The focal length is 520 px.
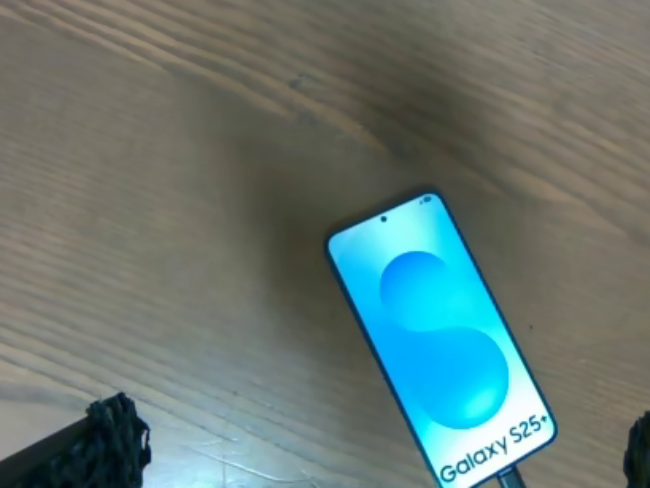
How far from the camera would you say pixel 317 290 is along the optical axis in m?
0.290

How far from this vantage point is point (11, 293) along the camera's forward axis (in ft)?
0.930

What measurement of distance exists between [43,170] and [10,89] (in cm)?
5.1

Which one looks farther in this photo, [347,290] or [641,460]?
[347,290]

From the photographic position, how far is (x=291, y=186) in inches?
11.89

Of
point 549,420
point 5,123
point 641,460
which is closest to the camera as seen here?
point 641,460

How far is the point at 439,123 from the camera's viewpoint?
12.41 inches

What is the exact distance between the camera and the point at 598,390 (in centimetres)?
28.4

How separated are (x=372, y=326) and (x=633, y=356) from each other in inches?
6.35

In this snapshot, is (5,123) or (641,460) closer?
(641,460)

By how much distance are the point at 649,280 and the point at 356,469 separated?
8.33 inches

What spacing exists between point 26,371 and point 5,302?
0.037 m

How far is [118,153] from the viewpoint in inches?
11.87

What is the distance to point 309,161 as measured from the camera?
30.6cm

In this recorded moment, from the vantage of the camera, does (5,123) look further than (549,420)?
Yes

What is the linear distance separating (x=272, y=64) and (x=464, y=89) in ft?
0.393

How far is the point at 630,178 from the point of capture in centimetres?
31.4

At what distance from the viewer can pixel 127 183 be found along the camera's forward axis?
0.978ft

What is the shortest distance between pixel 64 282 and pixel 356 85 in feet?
0.646

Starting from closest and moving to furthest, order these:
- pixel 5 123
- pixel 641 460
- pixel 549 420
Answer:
pixel 641 460 < pixel 549 420 < pixel 5 123

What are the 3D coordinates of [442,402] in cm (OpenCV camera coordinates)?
(6.4, 8.6, 27.1)

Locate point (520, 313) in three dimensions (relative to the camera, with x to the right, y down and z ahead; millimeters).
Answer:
(115, 41, 292)

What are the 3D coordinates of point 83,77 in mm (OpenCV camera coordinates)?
(-134, -94, 310)
